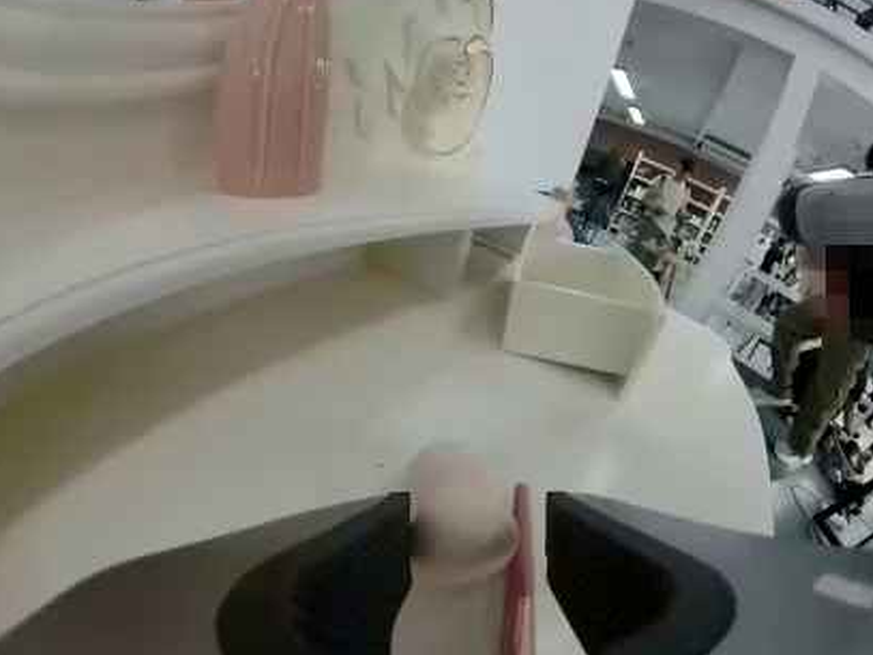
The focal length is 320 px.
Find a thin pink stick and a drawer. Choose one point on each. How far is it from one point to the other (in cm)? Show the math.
Thin pink stick: at (515, 641), depth ~ 8.6 cm
Drawer: at (575, 331), depth ~ 21.9 cm
Gap in the image plane ~ 12.3 cm
Depth gap = 21.9 - 8.6 = 13.3 cm
Straight-line distance = sqrt(gap in the image plane**2 + depth gap**2) = sqrt(12.3**2 + 13.3**2) = 18.1 cm
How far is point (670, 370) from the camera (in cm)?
28.5
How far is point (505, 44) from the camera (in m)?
0.316
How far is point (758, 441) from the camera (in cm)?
22.5
